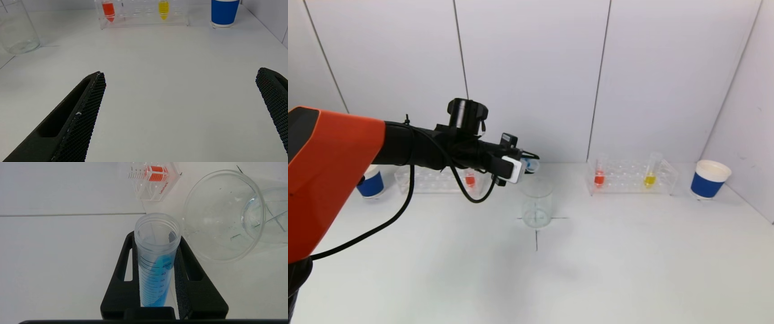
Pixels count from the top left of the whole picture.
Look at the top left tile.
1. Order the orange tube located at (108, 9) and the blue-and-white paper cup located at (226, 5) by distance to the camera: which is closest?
blue-and-white paper cup
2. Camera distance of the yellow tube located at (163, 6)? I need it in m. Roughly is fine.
0.51
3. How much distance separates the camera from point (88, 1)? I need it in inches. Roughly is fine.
27
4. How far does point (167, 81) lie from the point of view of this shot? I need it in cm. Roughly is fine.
35
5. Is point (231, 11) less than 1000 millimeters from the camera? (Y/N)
Y.
